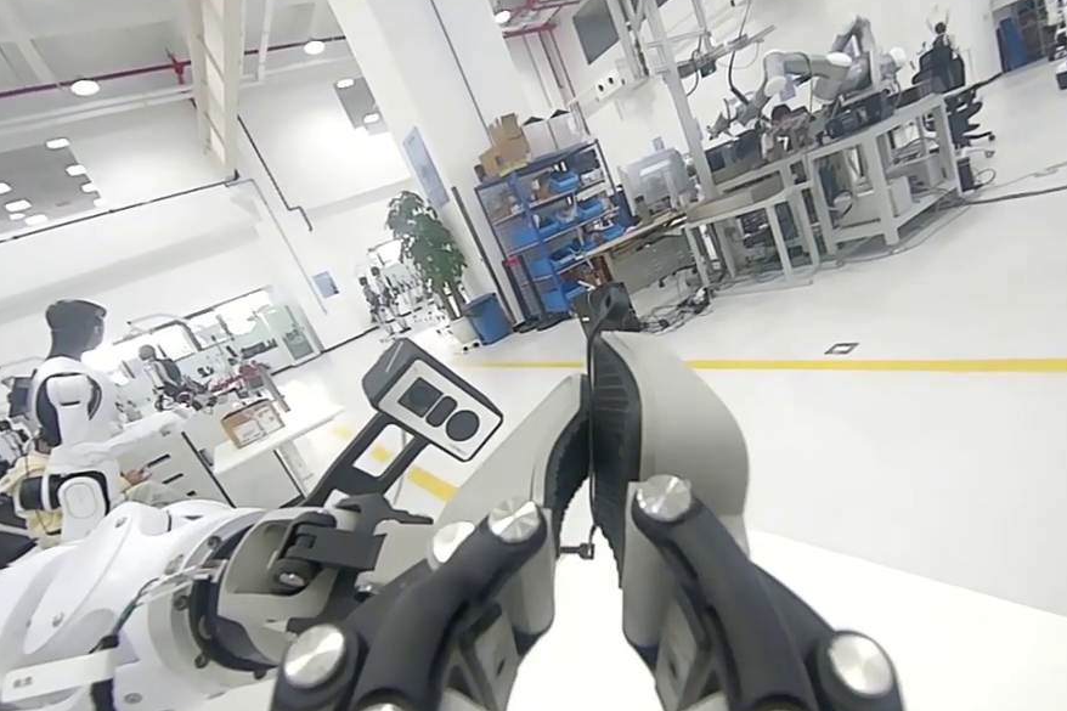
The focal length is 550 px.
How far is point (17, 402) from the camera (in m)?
2.255
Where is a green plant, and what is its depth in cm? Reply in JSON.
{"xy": [429, 248], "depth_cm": 558.6}
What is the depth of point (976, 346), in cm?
214.4
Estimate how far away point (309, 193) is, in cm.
707.6
